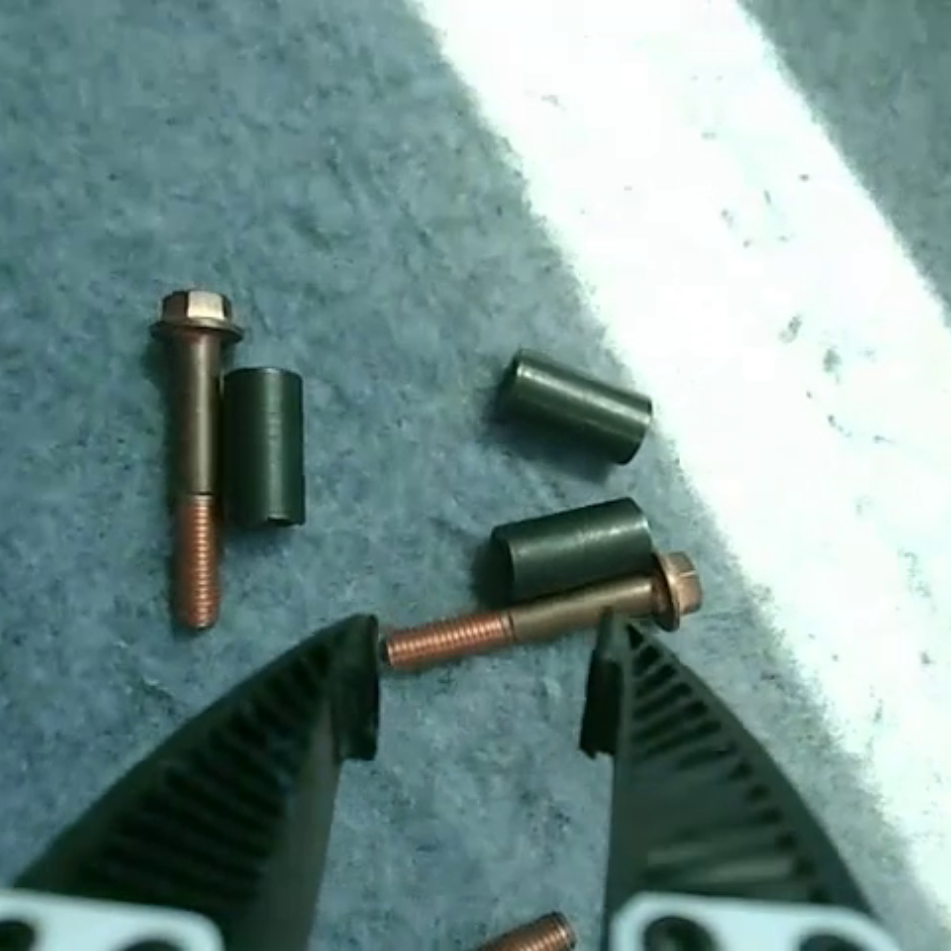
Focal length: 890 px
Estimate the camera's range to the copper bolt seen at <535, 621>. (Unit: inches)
The depth of the copper bolt seen at <535, 621> is 8.1 inches.
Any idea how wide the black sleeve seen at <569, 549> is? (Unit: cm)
The real width of the black sleeve seen at <569, 549> is roughly 1.8 centimetres.
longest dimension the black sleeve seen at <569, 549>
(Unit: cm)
The true length of the black sleeve seen at <569, 549>, not its pixel size, is 3.6 centimetres.
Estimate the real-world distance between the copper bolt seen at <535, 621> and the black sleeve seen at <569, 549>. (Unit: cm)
Taking depth into account, the copper bolt seen at <535, 621> and the black sleeve seen at <569, 549> are 1.8 centimetres apart.
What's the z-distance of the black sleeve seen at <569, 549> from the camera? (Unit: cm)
Relative to the camera, the black sleeve seen at <569, 549> sits at a depth of 20.5 centimetres.
